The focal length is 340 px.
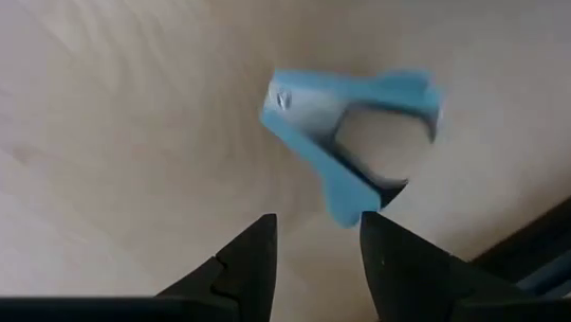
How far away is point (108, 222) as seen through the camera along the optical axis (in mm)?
141

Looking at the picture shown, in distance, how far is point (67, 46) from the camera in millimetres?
119

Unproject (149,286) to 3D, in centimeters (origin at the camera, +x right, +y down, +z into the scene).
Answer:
(-6.1, 5.6, 15.2)

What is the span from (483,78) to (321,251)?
0.305ft

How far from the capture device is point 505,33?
0.122 meters

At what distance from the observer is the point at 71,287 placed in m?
0.151

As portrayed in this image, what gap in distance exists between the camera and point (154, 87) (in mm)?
124

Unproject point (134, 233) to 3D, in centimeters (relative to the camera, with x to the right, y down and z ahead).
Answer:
(-6.3, 3.0, 14.3)

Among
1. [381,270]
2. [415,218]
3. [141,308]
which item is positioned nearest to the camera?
[141,308]

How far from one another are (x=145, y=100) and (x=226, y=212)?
0.053 metres

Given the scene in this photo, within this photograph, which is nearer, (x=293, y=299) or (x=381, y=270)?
(x=381, y=270)

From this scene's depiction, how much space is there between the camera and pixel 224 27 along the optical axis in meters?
0.119

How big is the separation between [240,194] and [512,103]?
11.1cm

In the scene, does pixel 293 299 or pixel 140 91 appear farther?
pixel 293 299

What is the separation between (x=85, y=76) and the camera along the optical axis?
0.401 feet

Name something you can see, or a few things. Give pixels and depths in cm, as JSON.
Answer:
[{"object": "light-blue stapler remover", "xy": [310, 114], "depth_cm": 11.4}, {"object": "dark frame rail", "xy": [569, 261], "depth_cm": 13.3}]

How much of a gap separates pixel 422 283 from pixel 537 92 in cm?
10.5

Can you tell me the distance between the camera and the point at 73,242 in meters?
0.144
